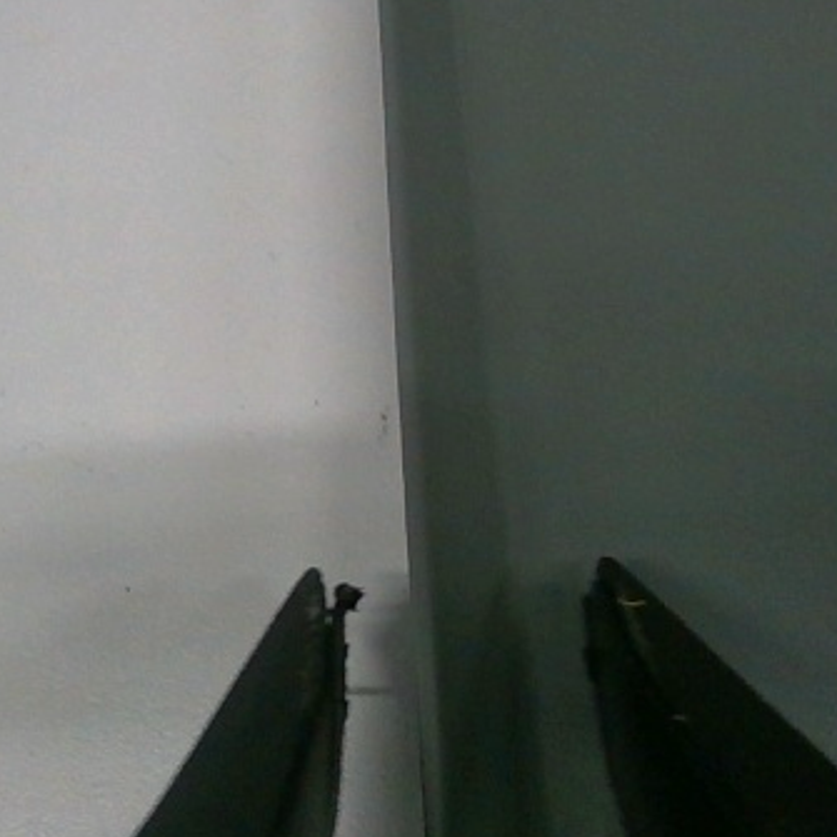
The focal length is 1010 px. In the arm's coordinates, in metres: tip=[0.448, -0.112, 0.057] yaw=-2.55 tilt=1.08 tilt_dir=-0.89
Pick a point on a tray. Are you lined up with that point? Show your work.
Tray: at (793, 253)
Going straight down, the gripper lands at: (446, 596)
Offset right in the image ≈ 0.043 m
Offset up in the image ≈ 0.040 m
Image right, in the arm's axes = (cos(yaw), sin(yaw)) = (cos(-2.55), sin(-2.55)) = (-0.830, -0.558)
Image up, in the arm's axes = (-sin(yaw), cos(yaw)) = (0.558, -0.830)
Move = offset right × image right + offset up × image up = 0.043 × (-0.830, -0.558) + 0.040 × (0.558, -0.830) = (-0.013, -0.057) m
New position = tip + move = (0.448, -0.112) + (-0.013, -0.057) = (0.435, -0.169) m
Length of the move = √((-0.013)² + (-0.057)²) = 0.058 m
Lined up (within 0.02 m)? 0.058 ≥ 0.02, so no
